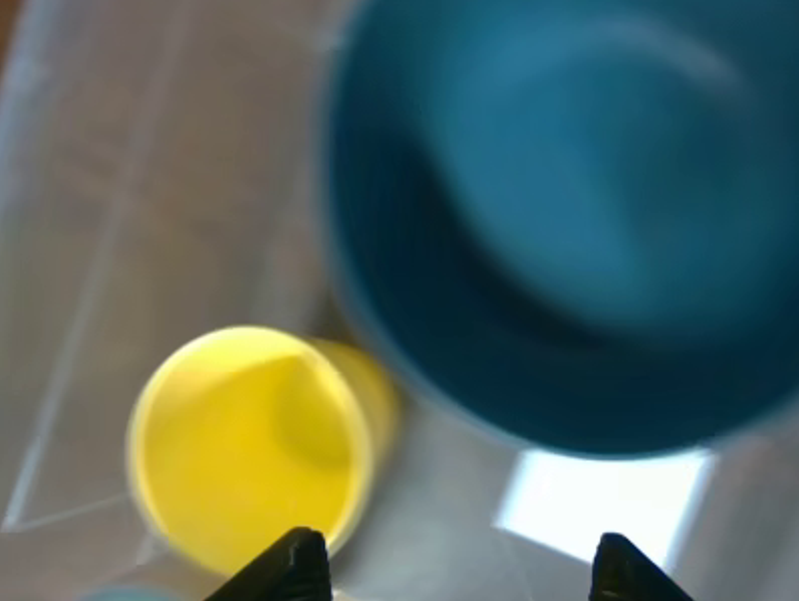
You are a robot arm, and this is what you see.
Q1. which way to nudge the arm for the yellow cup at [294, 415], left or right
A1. left

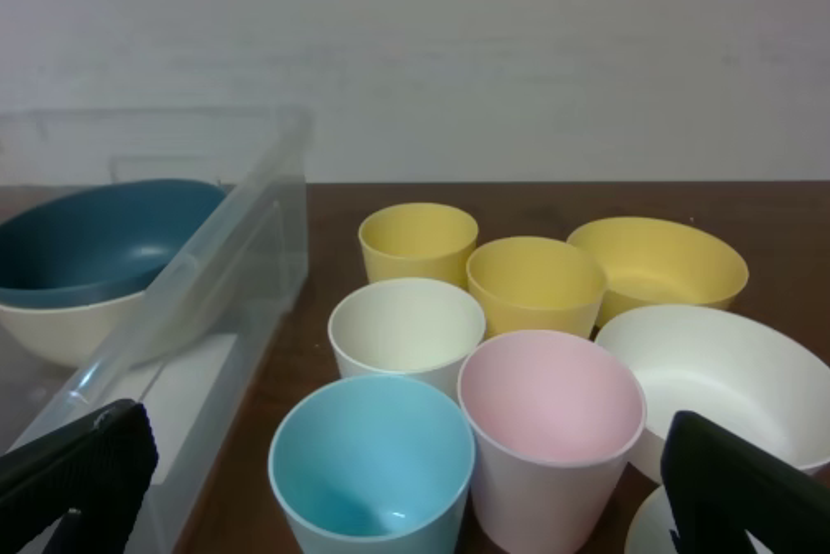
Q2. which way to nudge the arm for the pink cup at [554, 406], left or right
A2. right

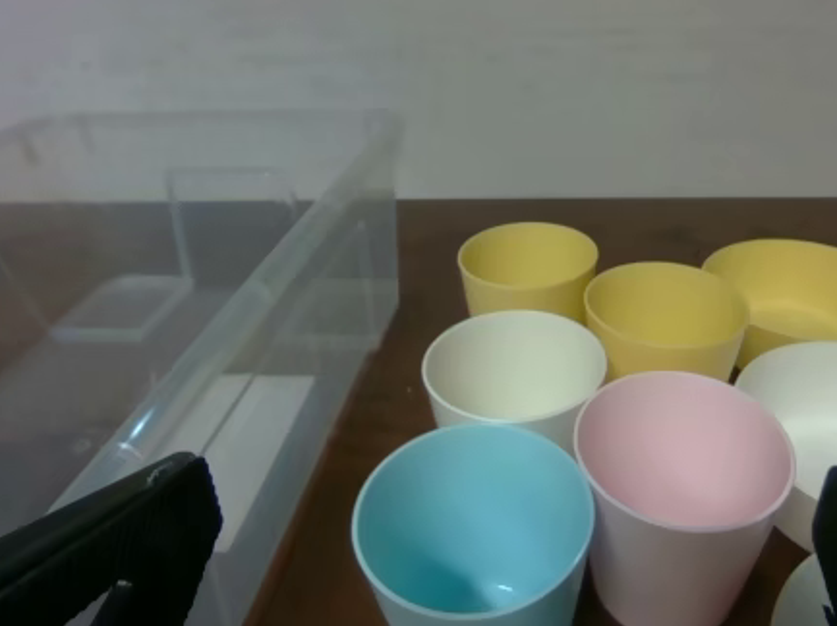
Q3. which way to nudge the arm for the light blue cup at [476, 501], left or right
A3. left

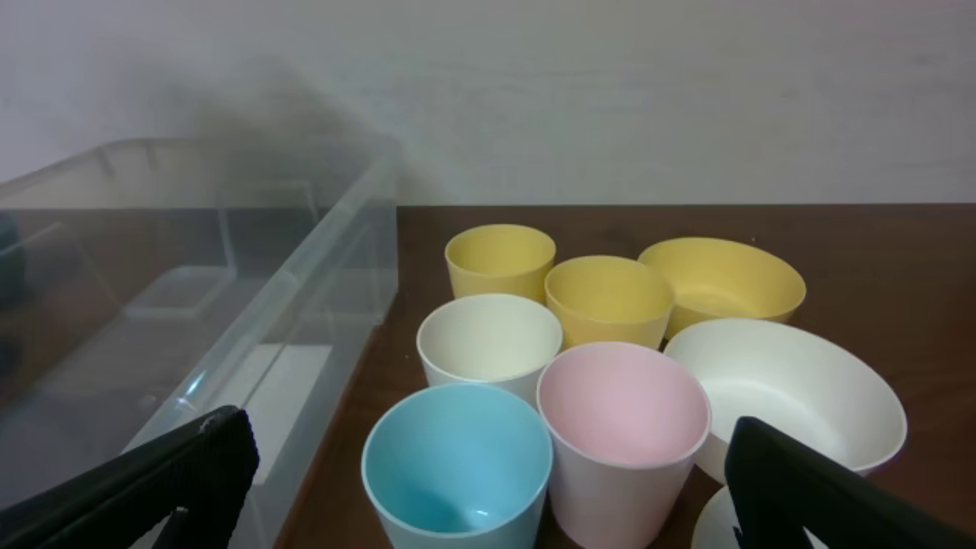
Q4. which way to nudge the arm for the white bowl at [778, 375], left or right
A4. right

